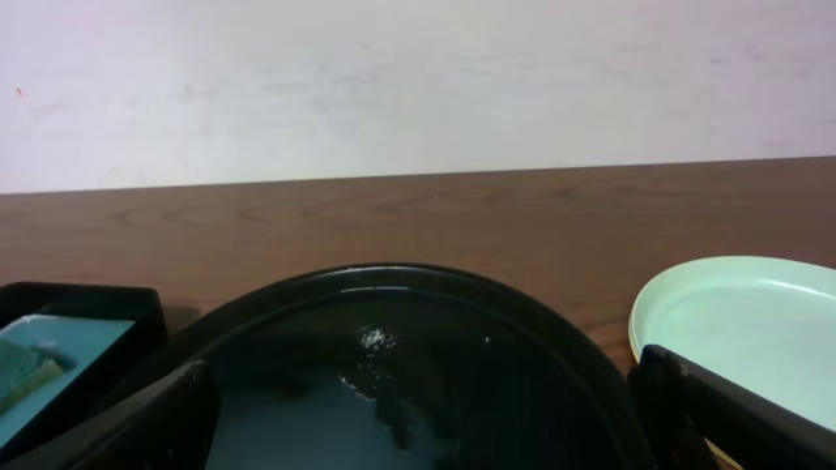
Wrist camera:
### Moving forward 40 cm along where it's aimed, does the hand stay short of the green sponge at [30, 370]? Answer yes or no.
no

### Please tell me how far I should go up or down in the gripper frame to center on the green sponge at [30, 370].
You'd move 0.15 m down.

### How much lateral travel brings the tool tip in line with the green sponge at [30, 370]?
Looks like 0.29 m left.

